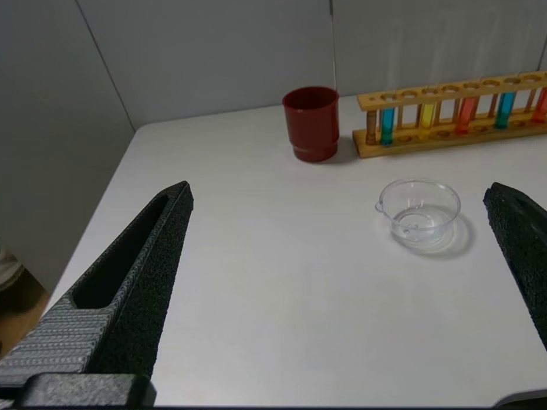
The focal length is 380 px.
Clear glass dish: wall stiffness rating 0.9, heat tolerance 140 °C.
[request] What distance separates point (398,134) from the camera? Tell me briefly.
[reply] Depth: 557 millimetres.
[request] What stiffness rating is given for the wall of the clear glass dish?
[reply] The wall stiffness rating given for the clear glass dish is 0.9.
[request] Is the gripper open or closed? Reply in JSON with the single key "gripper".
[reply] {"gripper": "open"}
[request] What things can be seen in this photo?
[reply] A cup, a clear glass dish, a rack of colored test tubes, a white table and the gripper's black fingers are in view.
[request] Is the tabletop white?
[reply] Yes, it is white.
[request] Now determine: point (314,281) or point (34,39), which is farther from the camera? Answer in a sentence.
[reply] Point (34,39) is further away.
